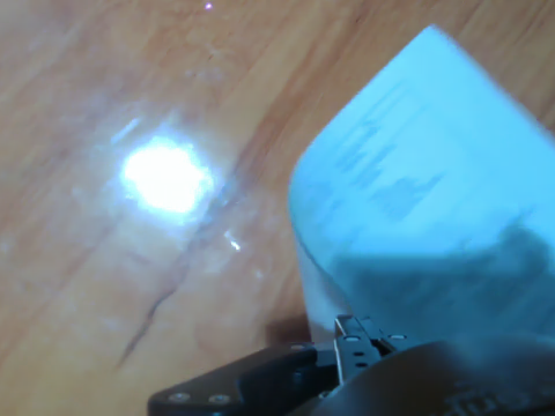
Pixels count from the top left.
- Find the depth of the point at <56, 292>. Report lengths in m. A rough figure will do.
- 0.33 m
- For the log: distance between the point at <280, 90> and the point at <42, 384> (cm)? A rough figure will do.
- 24 cm
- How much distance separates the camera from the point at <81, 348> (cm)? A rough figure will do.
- 33 cm
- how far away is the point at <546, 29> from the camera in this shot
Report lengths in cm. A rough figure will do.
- 37 cm
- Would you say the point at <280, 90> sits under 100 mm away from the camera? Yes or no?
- no
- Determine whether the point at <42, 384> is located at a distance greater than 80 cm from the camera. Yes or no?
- no
